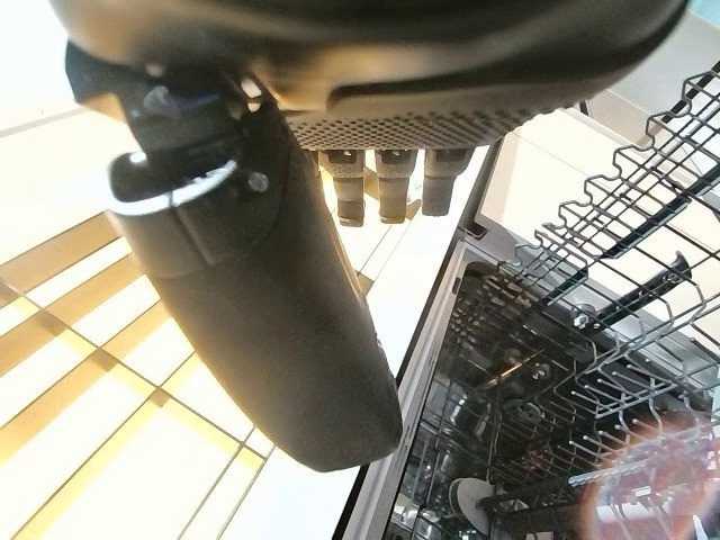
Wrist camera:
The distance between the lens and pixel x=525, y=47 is 4.7 cm.
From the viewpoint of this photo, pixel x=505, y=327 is 54.5 cm away.
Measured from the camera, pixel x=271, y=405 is 7.2 cm away.
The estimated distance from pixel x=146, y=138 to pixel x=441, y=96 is 4.7 cm.
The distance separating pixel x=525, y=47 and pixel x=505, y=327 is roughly 55.1 cm.
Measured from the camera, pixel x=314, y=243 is 6.1 cm away.
